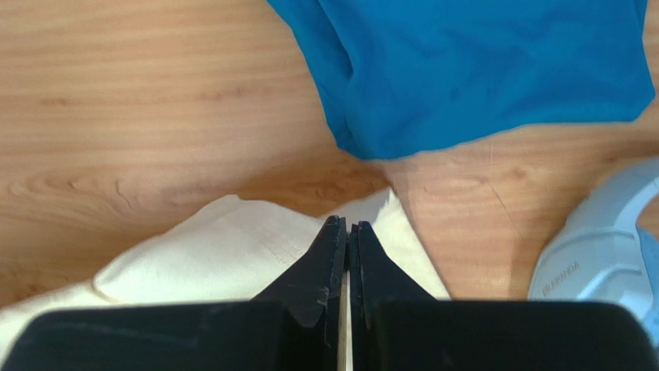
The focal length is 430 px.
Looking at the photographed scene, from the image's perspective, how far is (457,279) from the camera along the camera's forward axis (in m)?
0.36

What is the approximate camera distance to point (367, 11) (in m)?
0.29

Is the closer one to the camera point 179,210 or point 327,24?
point 327,24

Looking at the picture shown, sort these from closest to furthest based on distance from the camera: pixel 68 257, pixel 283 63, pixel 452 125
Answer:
pixel 452 125 < pixel 283 63 < pixel 68 257

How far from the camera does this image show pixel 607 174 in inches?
12.79

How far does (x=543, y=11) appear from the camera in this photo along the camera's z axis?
0.28m

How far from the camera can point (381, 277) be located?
0.305 ft

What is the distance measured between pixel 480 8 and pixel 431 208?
15.3 centimetres

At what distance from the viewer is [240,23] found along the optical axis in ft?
1.07

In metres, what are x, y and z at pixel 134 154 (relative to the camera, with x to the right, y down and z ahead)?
(-0.159, -0.026, 0.361)

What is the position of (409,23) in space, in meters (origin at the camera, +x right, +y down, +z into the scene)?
(0.055, -0.110, 0.291)

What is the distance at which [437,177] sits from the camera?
0.34m

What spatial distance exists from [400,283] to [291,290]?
0.073ft

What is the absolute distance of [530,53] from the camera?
0.29 metres

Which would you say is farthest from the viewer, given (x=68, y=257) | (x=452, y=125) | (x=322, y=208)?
(x=68, y=257)

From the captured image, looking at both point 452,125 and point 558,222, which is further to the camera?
point 558,222

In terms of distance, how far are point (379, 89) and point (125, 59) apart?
20.1 cm

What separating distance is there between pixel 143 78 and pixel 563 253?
34.2 centimetres

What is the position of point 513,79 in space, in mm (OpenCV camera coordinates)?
(126, -72, 287)

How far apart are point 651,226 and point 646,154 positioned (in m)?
0.06

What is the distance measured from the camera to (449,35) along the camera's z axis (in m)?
0.29

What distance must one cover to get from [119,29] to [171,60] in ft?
0.15
